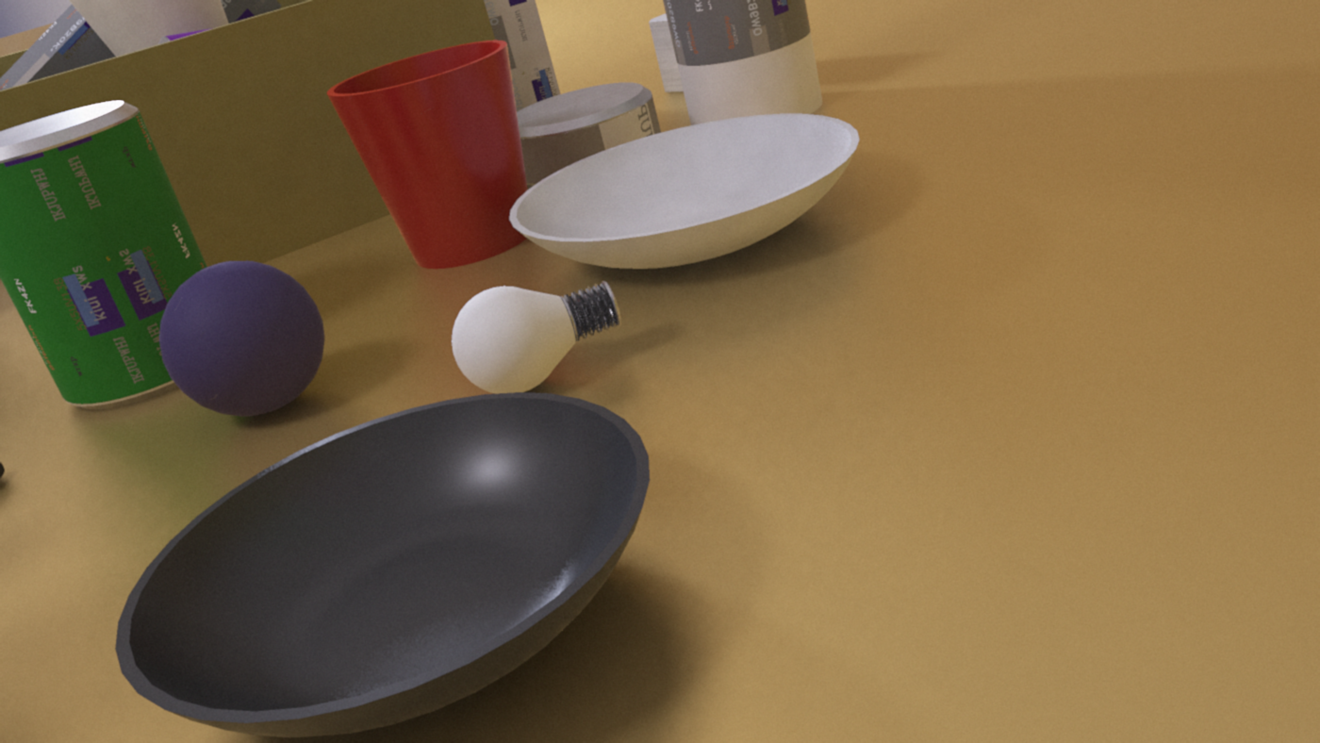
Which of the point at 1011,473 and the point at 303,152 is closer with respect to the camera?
the point at 1011,473

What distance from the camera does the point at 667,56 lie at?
73.9 cm

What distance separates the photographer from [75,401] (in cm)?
46.3

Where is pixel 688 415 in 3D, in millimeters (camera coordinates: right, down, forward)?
(9, 13, 341)

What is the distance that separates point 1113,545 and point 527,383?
0.636 ft

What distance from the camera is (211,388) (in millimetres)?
392

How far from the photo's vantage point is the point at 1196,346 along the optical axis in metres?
0.31

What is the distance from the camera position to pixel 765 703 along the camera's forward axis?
0.23 meters

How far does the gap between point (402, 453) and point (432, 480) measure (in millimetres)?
12

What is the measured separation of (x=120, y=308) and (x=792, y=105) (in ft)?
1.15

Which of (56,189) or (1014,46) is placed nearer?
(56,189)

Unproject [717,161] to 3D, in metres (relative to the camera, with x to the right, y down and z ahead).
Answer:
(0.027, -0.099, 0.532)

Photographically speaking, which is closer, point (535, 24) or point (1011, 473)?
point (1011, 473)

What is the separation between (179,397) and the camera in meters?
0.46

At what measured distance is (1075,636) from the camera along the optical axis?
0.22 m

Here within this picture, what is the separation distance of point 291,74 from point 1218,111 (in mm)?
447

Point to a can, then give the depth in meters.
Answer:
[583, 125], 0.583 meters

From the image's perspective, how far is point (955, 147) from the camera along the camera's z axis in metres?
0.51
